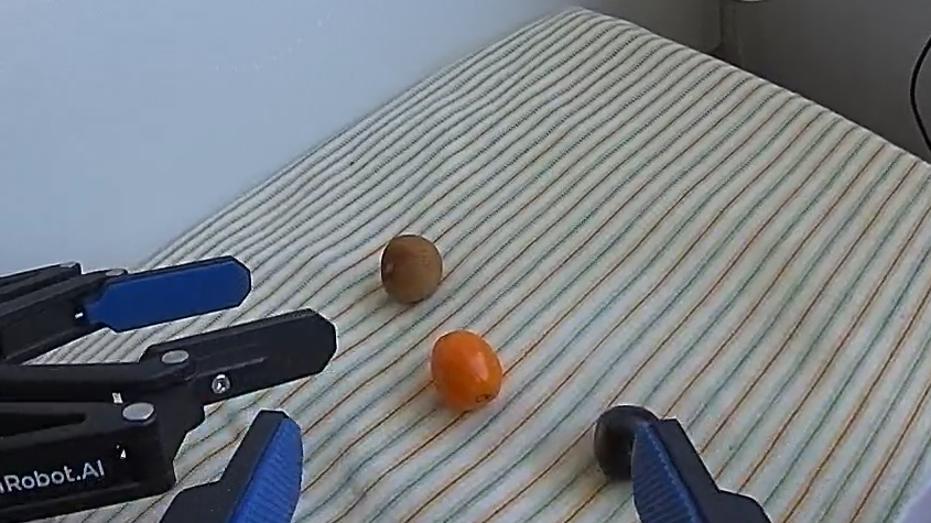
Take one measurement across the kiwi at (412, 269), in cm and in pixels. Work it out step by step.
Physical size ≈ 2.9 cm
Endpoints: (412, 233), (412, 305)
Size in the image = 305 - 233 = 72 px
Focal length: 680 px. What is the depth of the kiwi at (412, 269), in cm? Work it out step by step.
Distance = focal length · physical size / size in the image = 680 · 2.9 / 72 = 27.4 cm
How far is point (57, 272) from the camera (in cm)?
20.6
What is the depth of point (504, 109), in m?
0.354
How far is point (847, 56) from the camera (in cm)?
45.2
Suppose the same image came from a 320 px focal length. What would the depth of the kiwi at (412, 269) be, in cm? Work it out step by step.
Distance = focal length · physical size / size in the image = 320 · 2.9 / 72 = 12.9 cm
